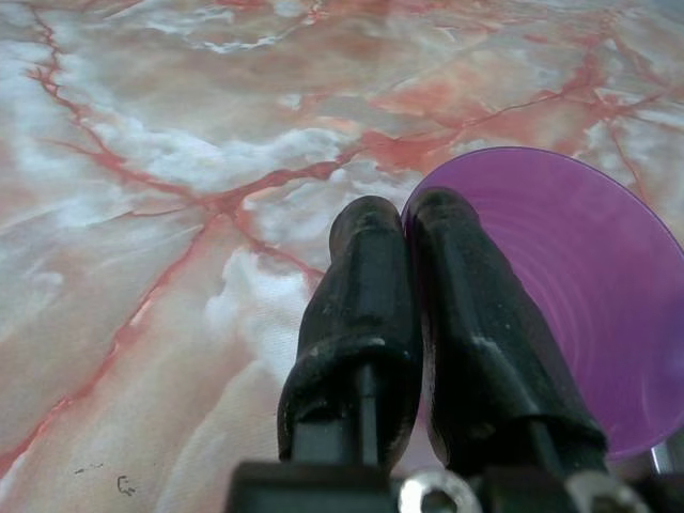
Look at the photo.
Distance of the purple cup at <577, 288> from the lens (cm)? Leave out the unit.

14.0

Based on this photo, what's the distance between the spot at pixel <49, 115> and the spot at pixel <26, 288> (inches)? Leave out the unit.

5.5

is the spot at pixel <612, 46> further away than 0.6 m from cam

no

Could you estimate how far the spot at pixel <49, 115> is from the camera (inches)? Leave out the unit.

10.6

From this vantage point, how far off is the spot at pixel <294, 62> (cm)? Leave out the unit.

35.6

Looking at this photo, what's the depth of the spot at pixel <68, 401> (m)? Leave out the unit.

0.151

